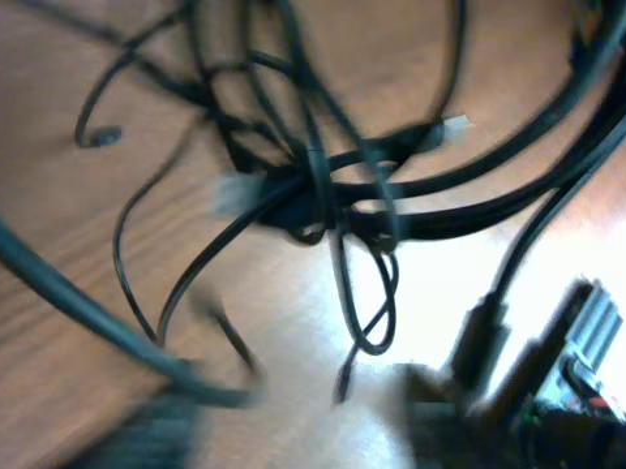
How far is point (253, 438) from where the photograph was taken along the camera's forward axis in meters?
0.30

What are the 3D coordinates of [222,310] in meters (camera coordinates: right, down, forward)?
(-0.067, 0.056, 0.311)

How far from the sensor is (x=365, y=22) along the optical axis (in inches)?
16.70

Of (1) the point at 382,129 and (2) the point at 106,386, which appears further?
(1) the point at 382,129

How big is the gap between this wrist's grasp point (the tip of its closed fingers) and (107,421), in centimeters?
23.1

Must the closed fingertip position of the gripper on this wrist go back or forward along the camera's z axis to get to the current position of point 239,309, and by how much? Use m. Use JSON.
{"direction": "forward", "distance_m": 0.222}

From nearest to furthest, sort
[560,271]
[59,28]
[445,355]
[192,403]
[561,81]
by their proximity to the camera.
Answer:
[192,403] → [59,28] → [445,355] → [560,271] → [561,81]

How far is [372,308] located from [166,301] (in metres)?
0.17

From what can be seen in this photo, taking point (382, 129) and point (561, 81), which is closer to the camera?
point (382, 129)

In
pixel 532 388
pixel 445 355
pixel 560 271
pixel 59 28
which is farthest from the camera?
pixel 560 271

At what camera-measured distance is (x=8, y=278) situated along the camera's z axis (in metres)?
0.26

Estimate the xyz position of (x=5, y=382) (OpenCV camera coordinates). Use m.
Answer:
(-0.183, 0.088, 0.248)

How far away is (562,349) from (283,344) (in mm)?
301

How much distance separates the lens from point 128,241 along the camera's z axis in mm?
292

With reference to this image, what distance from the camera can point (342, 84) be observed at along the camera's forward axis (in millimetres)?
397

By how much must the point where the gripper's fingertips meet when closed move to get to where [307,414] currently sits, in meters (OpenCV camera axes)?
(-0.003, 0.105, 0.229)

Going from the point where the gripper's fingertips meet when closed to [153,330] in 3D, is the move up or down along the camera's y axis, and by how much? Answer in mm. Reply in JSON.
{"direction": "down", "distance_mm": 32}

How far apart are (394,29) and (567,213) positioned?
0.30 metres

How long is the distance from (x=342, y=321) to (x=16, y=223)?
243 mm

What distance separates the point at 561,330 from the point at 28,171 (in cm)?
51.0

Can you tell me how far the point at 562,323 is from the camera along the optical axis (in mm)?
461

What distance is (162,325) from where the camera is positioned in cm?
29.1

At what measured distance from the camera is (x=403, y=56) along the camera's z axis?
1.440 ft

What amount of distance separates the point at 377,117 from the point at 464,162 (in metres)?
0.11

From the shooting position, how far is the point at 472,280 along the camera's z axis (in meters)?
0.42

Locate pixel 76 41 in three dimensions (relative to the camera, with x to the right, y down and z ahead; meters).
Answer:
(-0.171, -0.140, 0.301)

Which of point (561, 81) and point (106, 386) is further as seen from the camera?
point (561, 81)
